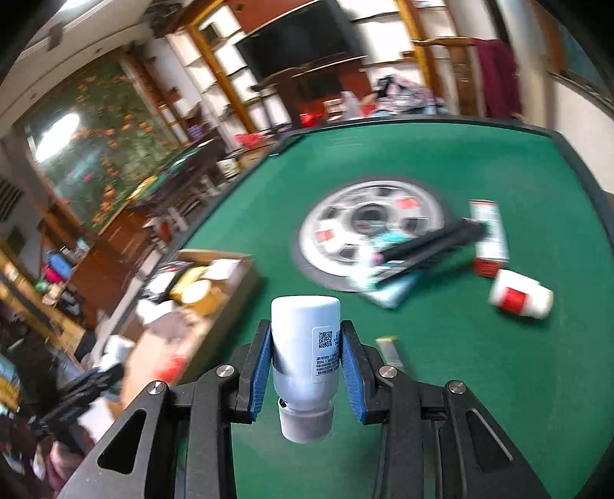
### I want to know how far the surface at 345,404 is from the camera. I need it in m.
0.176

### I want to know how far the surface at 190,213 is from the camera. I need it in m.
2.703

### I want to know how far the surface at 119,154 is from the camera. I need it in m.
2.079

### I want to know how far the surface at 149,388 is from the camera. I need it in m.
0.062

